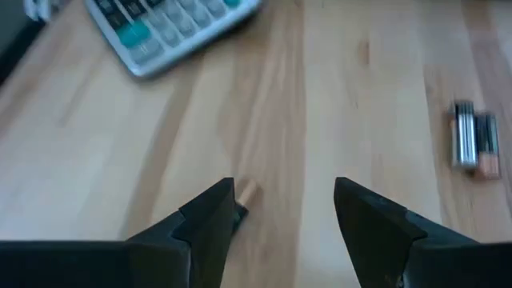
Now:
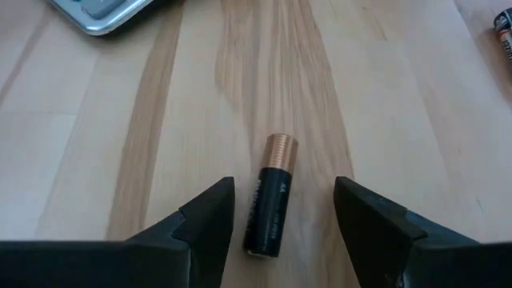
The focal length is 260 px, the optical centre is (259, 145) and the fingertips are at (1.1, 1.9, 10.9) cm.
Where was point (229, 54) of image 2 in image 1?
[231, 101]
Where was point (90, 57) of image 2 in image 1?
[129, 90]
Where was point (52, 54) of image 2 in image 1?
[103, 86]
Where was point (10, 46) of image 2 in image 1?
[72, 76]
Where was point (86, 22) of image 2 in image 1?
[130, 64]
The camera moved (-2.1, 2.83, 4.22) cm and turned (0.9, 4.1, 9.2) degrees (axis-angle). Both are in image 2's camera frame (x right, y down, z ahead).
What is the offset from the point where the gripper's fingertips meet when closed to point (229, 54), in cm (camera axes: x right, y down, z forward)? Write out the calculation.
Match in image 1: (231, 101)
Lens distortion: small
Without the rotation = (231, 101) rotated by (-0.9, -4.1, -9.2) degrees = (206, 111)
Shift in y = 111 − 54 = 57 px
Pixels from centre = 111 − 145 = -34 px
Depth = (focal length × move down − pixels from centre × move ahead) ÷ shift = (260 × 2.83 − (-34) × 4.22) ÷ 57 = (735.8 − (-143.48)) ÷ 57 = 879.28 ÷ 57 = 15.4 cm
Right of the camera = (x − centre x) × depth ÷ focal length = (229 − 259) × 15.4 ÷ 260 = -1.8 cm
Down from the camera = (y − centre y) × depth ÷ focal length = (54 − 145) × 15.4 ÷ 260 = -5.4 cm
Offset = (right, down, depth) − fingertips = (-1.8, -5.4, 15.4) − (1.1, 1.9, 10.9) = (-2.9, -7.3, 4.5) cm
Between the fingers? no
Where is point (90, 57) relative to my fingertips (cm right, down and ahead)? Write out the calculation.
Match in image 1: (129, 90)
Lens distortion: small
Without the rotation = (129, 90) rotated by (-0.9, -4.1, -9.2) degrees = (98, 116)
Shift in y = 116 − 57 = 59 px
Pixels from centre = 116 − 145 = -29 px
Depth = (focal length × move down − pixels from centre × move ahead) ÷ shift = (260 × 2.83 − (-29) × 4.22) ÷ 59 = (735.8 − (-122.38)) ÷ 59 = 858.18 ÷ 59 = 14.5 cm
Right of the camera = (x − centre x) × depth ÷ focal length = (90 − 259) × 14.5 ÷ 260 = -9.4 cm
Down from the camera = (y − centre y) × depth ÷ focal length = (57 − 145) × 14.5 ÷ 260 = -4.9 cm
Offset = (right, down, depth) − fingertips = (-9.4, -4.9, 14.5) − (1.1, 1.9, 10.9) = (-10.5, -6.8, 3.6) cm
Between the fingers? no
